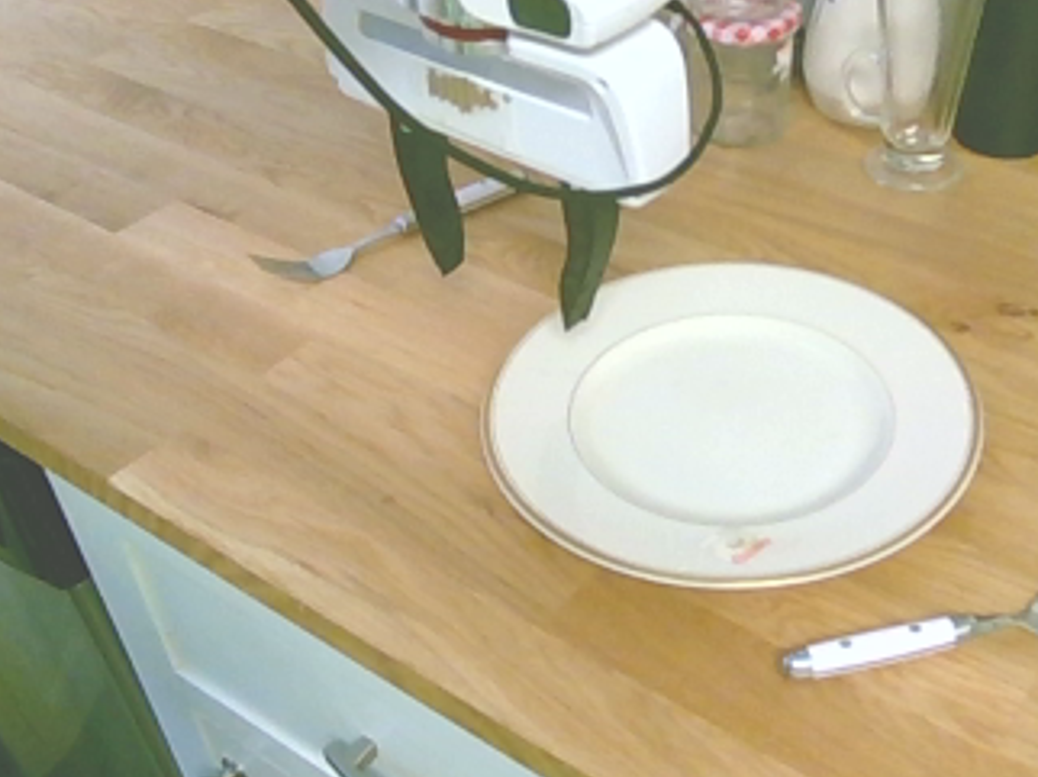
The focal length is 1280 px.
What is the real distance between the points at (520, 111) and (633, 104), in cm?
7.0
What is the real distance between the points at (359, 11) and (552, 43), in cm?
13.1
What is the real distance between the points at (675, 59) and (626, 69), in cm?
3.1
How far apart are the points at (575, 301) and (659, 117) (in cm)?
12.6
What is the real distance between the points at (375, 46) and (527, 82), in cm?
9.3
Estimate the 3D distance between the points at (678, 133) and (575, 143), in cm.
4.6
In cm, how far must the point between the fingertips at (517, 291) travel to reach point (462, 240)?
4.3
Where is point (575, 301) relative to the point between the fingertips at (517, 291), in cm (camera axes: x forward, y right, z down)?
-4.1, 3.5, 0.7
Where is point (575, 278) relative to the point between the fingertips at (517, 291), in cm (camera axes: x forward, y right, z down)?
-5.1, 3.6, -0.3
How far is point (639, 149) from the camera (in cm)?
54.7
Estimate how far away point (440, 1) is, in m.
0.536
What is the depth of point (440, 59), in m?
0.591
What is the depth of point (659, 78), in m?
0.543
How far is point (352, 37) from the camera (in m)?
0.617
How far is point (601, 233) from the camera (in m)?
0.622
